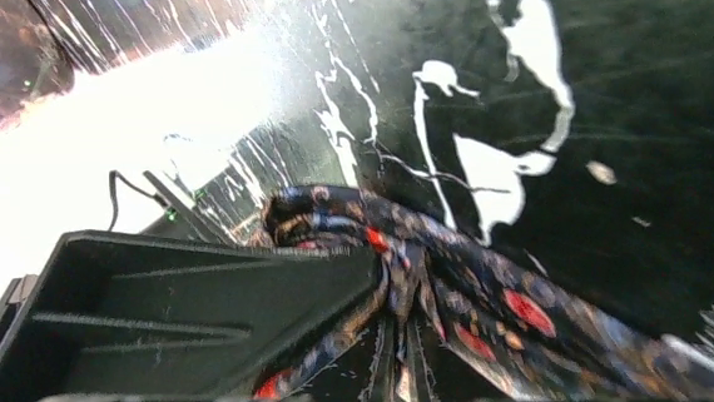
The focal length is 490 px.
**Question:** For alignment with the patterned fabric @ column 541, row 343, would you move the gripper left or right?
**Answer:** right

